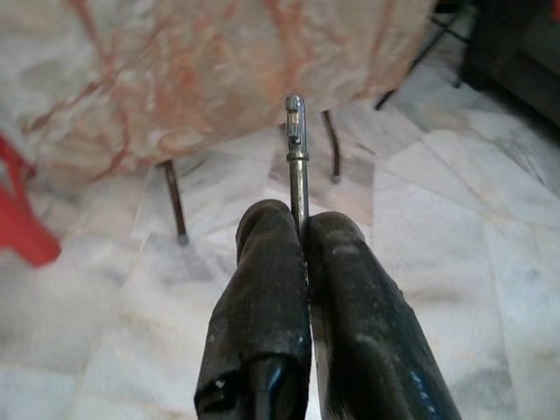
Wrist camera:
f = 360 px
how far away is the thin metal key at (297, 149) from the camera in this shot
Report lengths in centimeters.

9.9 cm

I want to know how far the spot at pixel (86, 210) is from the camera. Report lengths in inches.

35.2 in

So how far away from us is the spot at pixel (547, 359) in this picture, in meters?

0.797 m

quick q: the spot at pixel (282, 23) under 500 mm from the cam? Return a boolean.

False

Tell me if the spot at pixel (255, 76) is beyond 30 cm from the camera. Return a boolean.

True

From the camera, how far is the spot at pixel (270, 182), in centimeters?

99.8 cm

